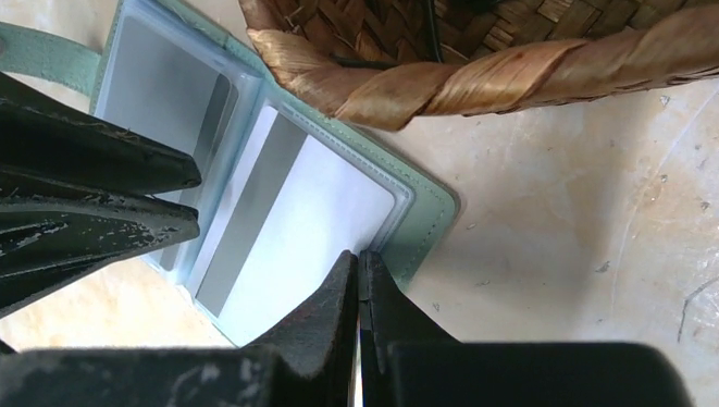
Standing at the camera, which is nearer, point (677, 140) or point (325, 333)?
point (325, 333)

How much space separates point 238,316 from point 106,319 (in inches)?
4.11

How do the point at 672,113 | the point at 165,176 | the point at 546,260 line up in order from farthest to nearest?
the point at 165,176 > the point at 546,260 > the point at 672,113

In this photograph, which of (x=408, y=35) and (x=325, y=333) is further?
(x=408, y=35)

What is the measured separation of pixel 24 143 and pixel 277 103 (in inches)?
2.87

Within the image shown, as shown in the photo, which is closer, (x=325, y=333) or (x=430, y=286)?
(x=325, y=333)

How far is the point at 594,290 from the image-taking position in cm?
12.4

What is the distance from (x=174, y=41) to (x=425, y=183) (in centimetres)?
10.7

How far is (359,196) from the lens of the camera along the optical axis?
150mm

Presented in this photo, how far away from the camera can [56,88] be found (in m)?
0.224

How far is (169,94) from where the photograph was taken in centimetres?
17.8

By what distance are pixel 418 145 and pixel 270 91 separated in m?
0.054

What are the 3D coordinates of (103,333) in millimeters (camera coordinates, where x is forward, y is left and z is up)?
(251, 135, -68)

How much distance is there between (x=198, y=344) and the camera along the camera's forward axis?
217 millimetres

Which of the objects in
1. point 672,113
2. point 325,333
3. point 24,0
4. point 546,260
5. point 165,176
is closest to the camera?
point 325,333

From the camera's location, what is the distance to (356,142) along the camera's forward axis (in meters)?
0.147

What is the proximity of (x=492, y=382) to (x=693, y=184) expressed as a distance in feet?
0.342

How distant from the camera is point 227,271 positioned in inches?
7.25

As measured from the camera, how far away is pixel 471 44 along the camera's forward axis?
125mm

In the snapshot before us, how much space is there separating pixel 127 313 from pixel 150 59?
0.128m

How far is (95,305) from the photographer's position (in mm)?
250

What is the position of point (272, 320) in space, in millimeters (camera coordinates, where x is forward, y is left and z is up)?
(180, 33, -44)

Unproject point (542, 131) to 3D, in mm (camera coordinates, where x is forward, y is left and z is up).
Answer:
(122, -48, 19)
